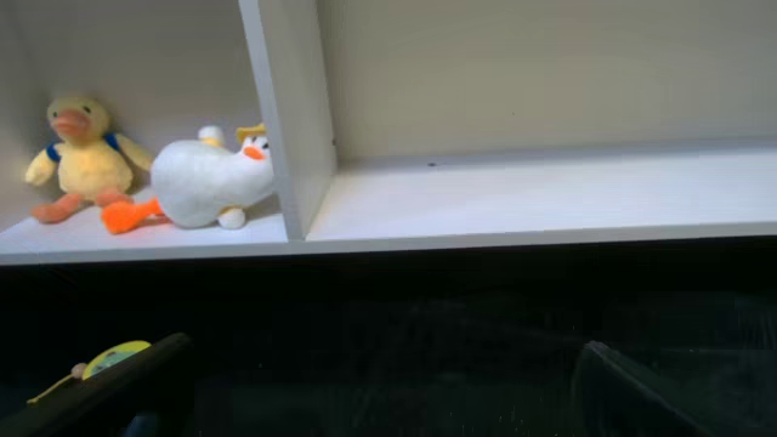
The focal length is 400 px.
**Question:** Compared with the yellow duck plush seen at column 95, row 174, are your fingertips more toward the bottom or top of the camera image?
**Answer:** The fingertips are closer to the bottom edge than the yellow duck plush seen at column 95, row 174.

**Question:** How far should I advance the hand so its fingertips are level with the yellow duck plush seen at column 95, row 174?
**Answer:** 30.2cm from the fingertips.

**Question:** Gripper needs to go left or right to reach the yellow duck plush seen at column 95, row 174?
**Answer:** Left!

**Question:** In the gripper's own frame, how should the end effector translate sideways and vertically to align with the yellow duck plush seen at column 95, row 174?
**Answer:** Shift 30.6cm left and 7.5cm down.

